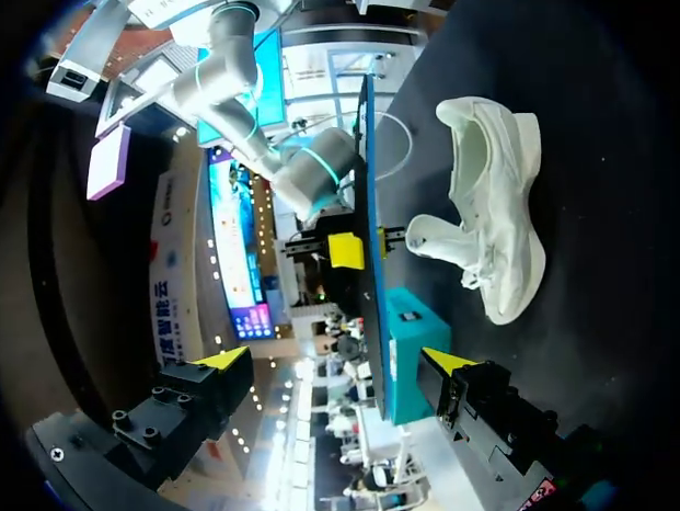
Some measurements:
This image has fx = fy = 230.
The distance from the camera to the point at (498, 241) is 21 centimetres.
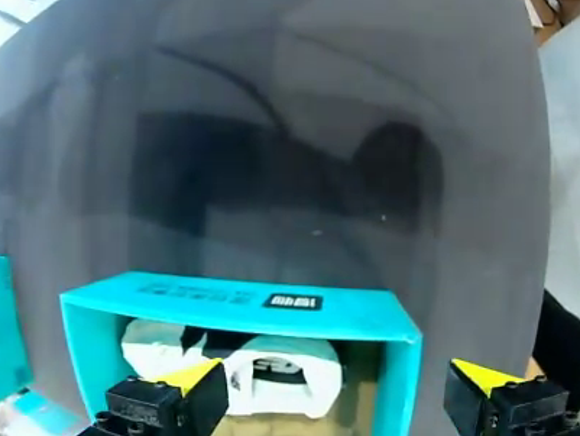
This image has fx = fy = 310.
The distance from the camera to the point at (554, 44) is 67 centimetres.
